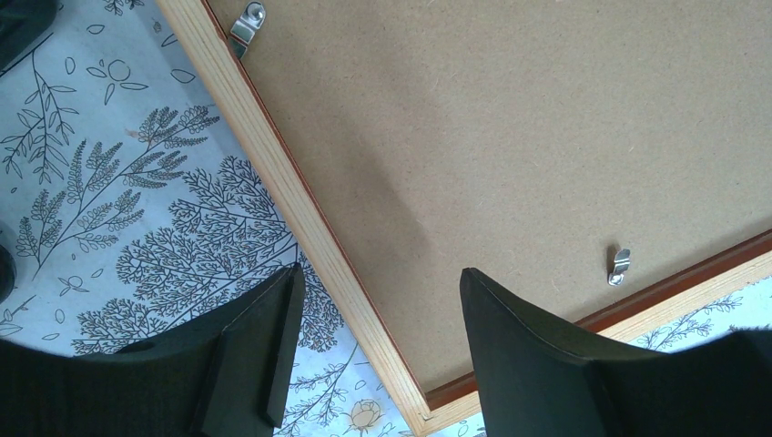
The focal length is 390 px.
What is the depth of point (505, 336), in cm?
9.4
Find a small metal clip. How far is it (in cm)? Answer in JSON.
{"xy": [623, 255], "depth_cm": 19.2}
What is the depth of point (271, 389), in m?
0.108
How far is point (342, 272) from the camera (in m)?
0.168
